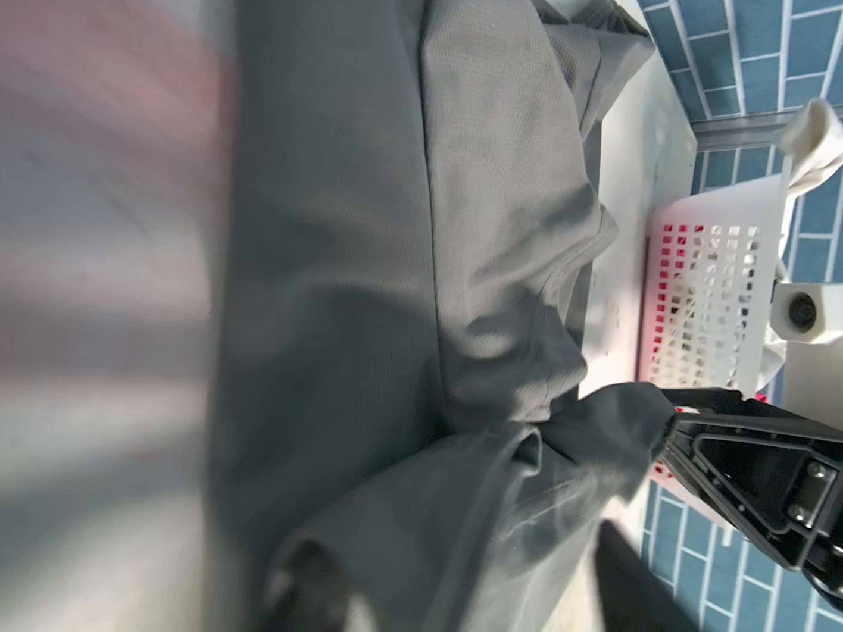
> How far does the hand have to reach forward to get level with the cloth at pixel (445, 382)?
A. 3 cm
B. 6 cm
C. 17 cm
D. 10 cm
B
> How far does the hand have to reach forward to get level with the white perforated basket at pixel (715, 234)?
A. 18 cm
B. 28 cm
B
> which way to nudge the arm for the white perforated basket at pixel (715, 234), left or right
A. left
B. right
B
